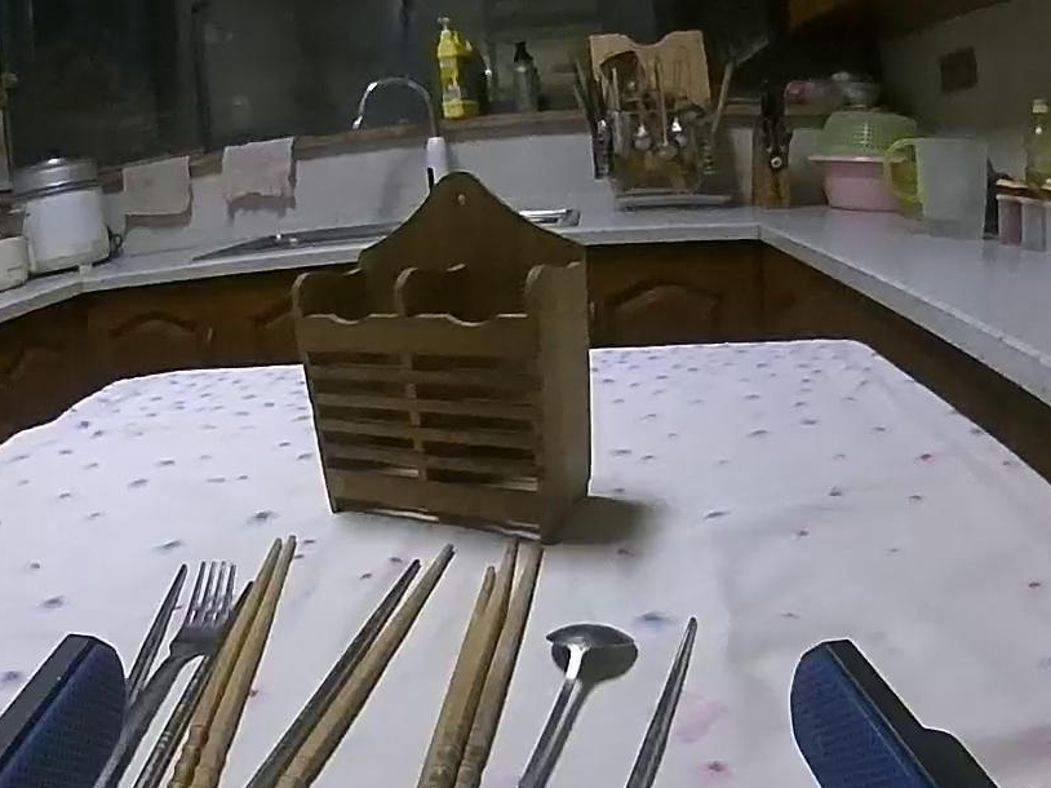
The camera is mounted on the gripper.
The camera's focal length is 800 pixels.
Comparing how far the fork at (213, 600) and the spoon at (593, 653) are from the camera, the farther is the fork.
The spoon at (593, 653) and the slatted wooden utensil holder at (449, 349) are 16 centimetres apart.
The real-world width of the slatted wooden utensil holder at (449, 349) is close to 15 centimetres.
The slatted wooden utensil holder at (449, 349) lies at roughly 39 centimetres from the camera.
